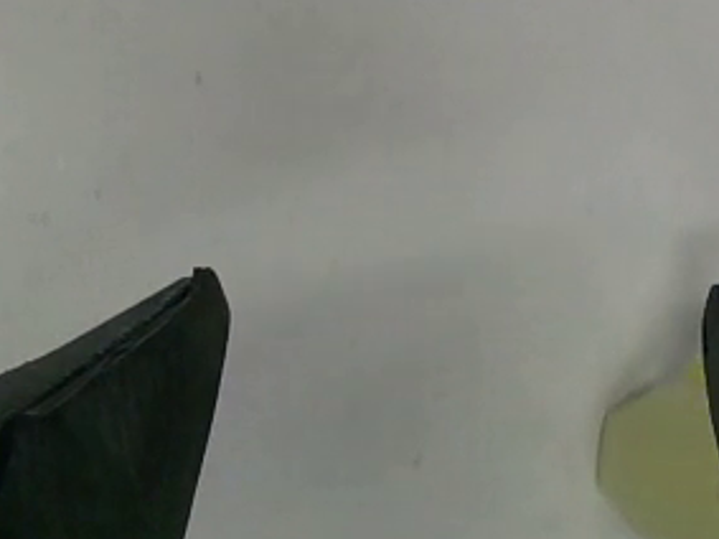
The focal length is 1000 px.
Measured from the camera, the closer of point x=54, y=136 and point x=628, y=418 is point x=54, y=136.
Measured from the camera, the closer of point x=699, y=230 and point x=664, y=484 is point x=664, y=484.
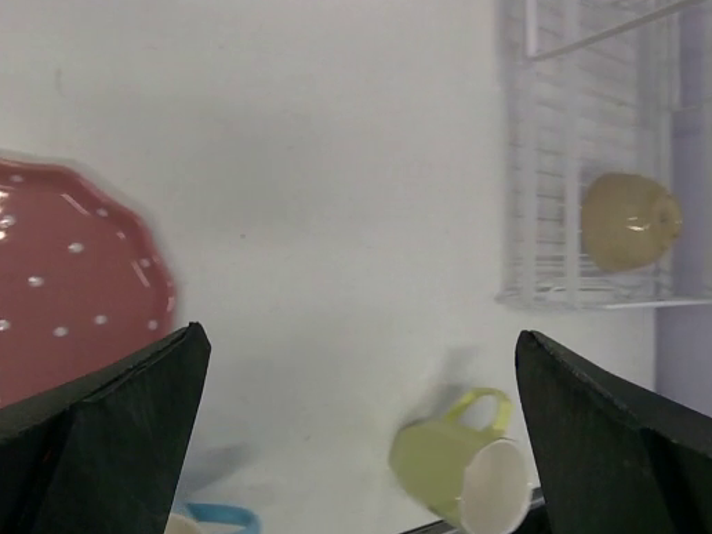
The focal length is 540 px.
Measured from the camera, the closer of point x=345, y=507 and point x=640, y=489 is point x=640, y=489.
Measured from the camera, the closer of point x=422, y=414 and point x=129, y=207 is point x=129, y=207.
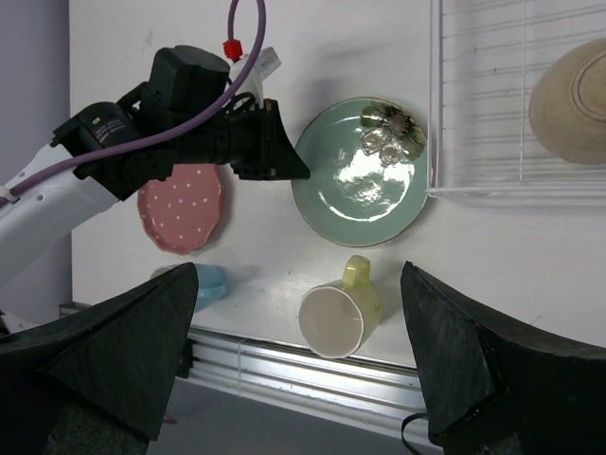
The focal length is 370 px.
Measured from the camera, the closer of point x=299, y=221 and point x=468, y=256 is point x=468, y=256.
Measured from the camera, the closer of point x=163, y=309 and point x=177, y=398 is point x=163, y=309.
